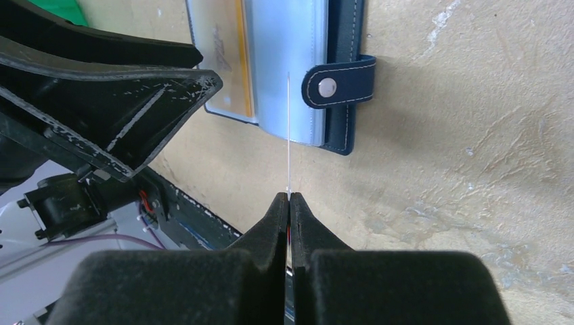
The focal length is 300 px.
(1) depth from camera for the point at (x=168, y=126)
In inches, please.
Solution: around 7.3 inches
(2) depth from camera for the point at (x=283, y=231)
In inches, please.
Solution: around 3.7 inches
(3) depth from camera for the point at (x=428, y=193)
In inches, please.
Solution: around 6.7 inches
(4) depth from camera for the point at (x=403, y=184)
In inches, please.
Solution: around 7.0 inches
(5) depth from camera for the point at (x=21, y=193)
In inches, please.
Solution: around 17.0 inches
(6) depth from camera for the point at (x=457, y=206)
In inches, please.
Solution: around 6.4 inches
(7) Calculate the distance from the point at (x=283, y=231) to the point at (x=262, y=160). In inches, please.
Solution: around 6.8 inches
